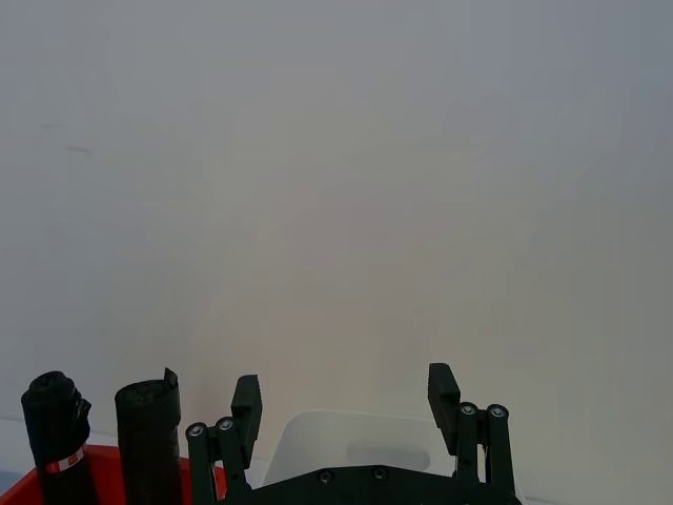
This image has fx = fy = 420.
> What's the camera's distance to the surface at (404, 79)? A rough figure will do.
0.36m
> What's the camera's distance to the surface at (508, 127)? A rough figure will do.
0.35m
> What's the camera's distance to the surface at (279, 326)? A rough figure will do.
0.44m
